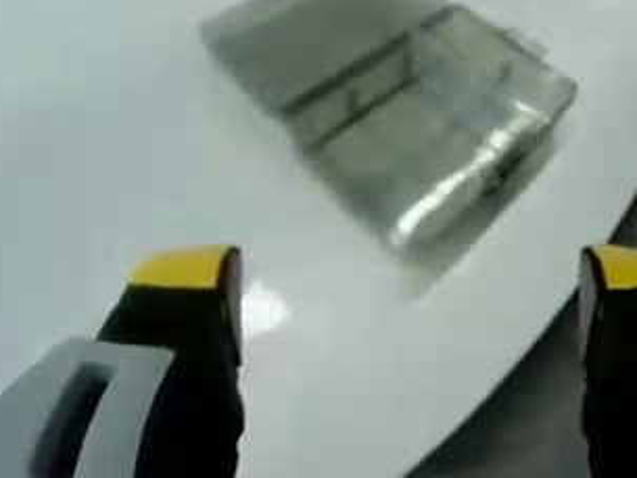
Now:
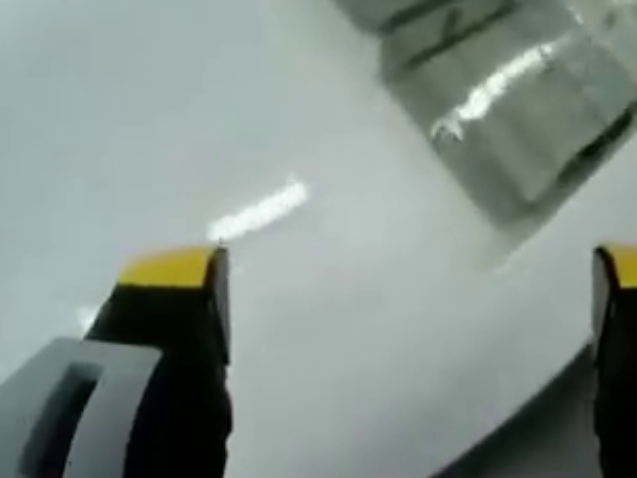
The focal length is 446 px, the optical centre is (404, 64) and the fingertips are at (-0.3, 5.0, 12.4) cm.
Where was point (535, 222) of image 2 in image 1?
[449, 259]
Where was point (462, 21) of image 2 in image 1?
[363, 96]
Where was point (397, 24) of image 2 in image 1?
[302, 106]
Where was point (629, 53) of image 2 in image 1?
[524, 98]
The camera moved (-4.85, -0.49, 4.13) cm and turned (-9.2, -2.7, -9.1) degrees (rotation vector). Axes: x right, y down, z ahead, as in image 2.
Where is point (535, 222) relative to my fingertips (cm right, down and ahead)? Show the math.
In image 1: (449, 259)
Lens distortion: too large to triangulate
Depth ≈ 22.3 cm
Right of the camera ≈ 7.1 cm
Down from the camera ≈ 8.5 cm
From the fingertips = (right, down, depth) - fingertips = (7.1, 8.5, 22.3) - (-0.3, 5.0, 12.4) = (7.4, 3.5, 9.9) cm
Would the fingertips close on that exact spot? no
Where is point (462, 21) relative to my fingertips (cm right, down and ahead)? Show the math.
In image 1: (363, 96)
Lens distortion: small
Corrected for the turn = (363, 96) rotated by (9.2, 2.7, 9.1) degrees = (385, 19)
Shift in x = 385 - 462 = -77 px
Pixels from centre = 385 - 404 = -19 px
Depth = (focal length * move right - pixels from centre * move ahead) / shift = (446 * (-4.85) - (-19) * 4.13) / (-77) = (-2163.1 - (-78.47)) / (-77) = -2084.63 / (-77) = 27.1 cm
Right of the camera = (x - centre x) * depth / focal length = (462 - 404) * 27.1 / 446 = 3.5 cm
Down from the camera = (y - centre y) * depth / focal length = (21 - 64) * 27.1 / 446 = -2.6 cm
From the fingertips = (right, down, depth) - fingertips = (3.5, -2.6, 27.1) - (-0.3, 5.0, 12.4) = (3.8, -7.6, 14.7) cm
Would the fingertips close on that exact spot? no
